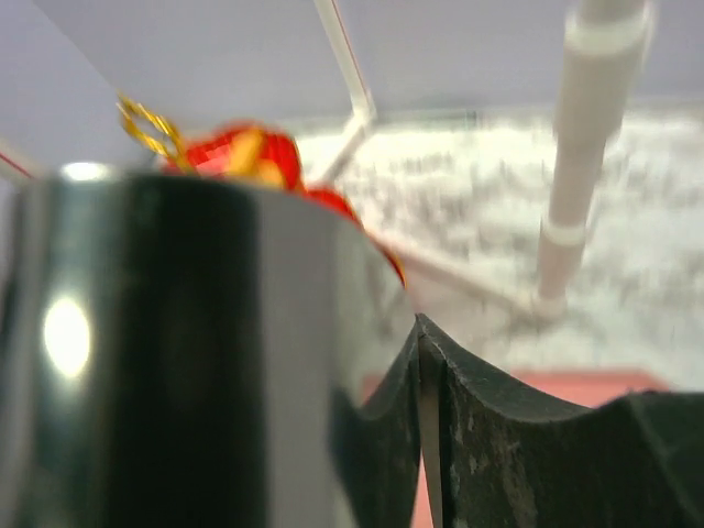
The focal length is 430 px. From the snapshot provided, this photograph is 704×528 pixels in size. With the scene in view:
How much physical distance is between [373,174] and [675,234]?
0.379m

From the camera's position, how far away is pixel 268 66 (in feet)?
2.190

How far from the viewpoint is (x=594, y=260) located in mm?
469

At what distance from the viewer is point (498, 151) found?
585 millimetres

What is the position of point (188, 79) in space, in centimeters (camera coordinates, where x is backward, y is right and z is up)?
(-73.7, -28.8, 32.3)

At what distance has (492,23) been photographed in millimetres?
519

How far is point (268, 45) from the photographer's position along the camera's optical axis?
2.079 feet

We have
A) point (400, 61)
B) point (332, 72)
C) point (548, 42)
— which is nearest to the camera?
point (548, 42)

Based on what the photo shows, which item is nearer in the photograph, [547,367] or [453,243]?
[547,367]

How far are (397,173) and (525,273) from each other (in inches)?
9.33

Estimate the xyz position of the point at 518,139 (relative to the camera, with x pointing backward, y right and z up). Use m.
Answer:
(-0.585, 0.223, 0.175)

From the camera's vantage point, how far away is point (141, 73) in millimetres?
753

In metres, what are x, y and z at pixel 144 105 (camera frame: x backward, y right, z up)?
(-0.827, -0.408, 0.314)

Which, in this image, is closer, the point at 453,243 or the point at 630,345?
the point at 630,345

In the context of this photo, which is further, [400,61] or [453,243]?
[400,61]

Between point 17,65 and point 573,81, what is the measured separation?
0.792 m

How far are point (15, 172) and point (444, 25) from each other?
665 mm

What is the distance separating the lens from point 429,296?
0.510 meters

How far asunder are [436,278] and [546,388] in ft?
0.559

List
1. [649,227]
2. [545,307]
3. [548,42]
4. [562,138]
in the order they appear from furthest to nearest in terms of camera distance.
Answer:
[548,42] → [649,227] → [545,307] → [562,138]

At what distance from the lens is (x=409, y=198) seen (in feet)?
1.943

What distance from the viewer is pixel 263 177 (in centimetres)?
34.7

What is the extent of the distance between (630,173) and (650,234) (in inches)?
3.47
